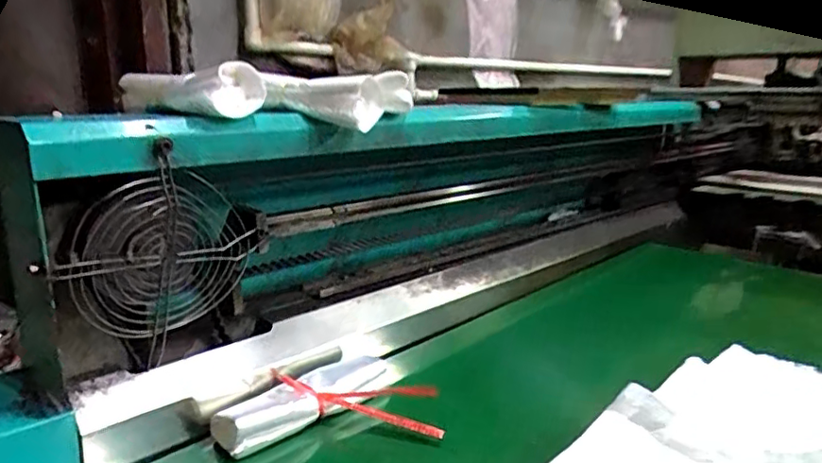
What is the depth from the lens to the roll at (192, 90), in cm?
65.3
